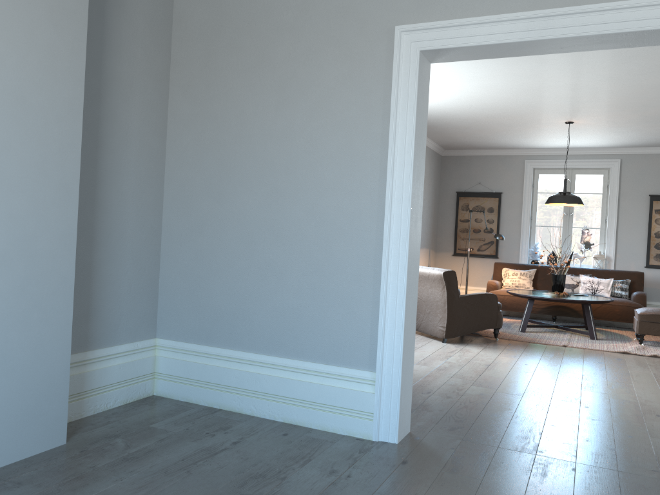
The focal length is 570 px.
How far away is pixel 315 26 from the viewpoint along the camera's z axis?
3.26m

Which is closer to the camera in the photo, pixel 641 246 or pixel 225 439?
pixel 225 439

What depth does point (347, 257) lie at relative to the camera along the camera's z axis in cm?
316

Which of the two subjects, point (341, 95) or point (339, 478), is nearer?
point (339, 478)

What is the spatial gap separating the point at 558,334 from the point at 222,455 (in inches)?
219

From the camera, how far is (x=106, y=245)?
3287mm

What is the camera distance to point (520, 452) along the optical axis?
299cm

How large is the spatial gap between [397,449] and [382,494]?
539 millimetres

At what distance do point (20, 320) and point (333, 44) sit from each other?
2121mm

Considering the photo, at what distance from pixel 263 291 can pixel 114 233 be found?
929 millimetres

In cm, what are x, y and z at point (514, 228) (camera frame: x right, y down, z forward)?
(313, -26, 972)

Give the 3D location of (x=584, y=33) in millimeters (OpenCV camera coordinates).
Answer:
(1185, -981, 2664)

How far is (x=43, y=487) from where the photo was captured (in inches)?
90.2

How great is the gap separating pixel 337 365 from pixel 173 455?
97cm

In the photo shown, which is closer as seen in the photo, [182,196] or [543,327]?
[182,196]

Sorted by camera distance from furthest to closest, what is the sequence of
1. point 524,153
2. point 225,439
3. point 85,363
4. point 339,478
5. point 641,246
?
point 524,153
point 641,246
point 85,363
point 225,439
point 339,478

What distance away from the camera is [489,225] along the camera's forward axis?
9846mm

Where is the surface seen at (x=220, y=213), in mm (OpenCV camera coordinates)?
(-675, -185, 3513)

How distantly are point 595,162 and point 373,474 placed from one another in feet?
26.5

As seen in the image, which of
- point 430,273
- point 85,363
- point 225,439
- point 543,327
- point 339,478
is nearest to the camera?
point 339,478

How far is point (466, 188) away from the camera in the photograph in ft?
33.0

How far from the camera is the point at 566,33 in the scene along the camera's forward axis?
8.83ft

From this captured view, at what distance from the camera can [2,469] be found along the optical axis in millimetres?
2437
